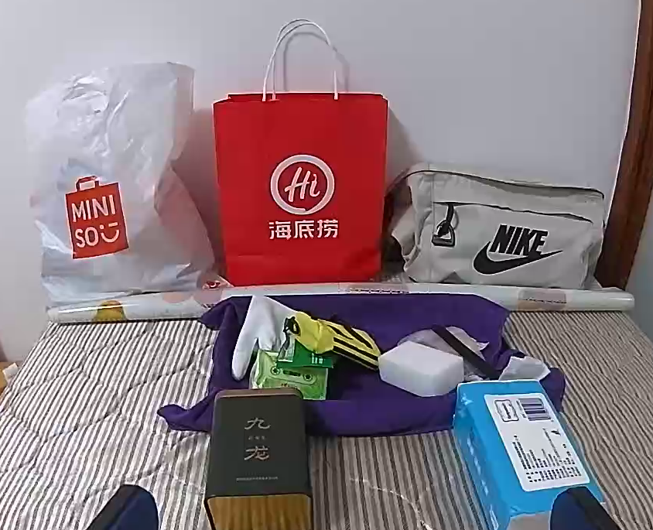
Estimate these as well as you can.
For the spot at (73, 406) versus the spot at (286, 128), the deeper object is the spot at (286, 128).
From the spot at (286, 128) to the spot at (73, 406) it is 428 millimeters.
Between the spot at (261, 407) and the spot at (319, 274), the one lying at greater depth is the spot at (319, 274).
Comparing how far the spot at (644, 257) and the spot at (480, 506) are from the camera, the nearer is the spot at (480, 506).
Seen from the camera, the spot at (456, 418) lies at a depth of 422 millimeters.
